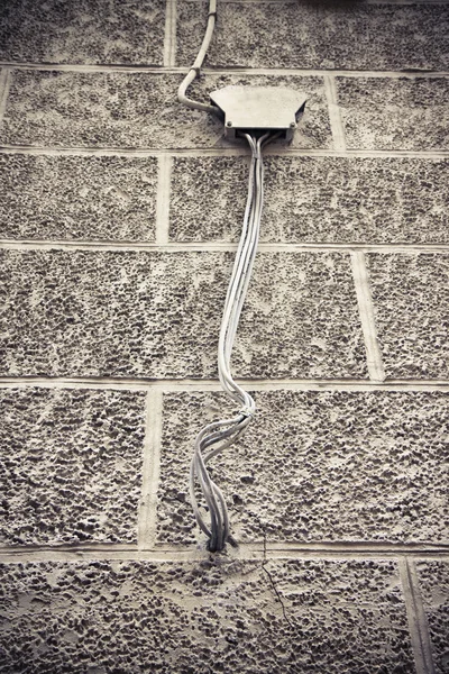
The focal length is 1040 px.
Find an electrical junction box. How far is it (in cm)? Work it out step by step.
Location: (259, 109)
Edge pixels: (212, 102), (302, 111)
Apparent size = sqrt((302 - 212)^2 + (111 - 102)^2) = 90 px
True size: about 21.0 cm
Depth = focal length * true size / apparent size = 1040 * 21.0 / 90 = 242.7 cm
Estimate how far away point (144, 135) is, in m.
2.447
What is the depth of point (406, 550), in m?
1.904
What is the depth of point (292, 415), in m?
2.040
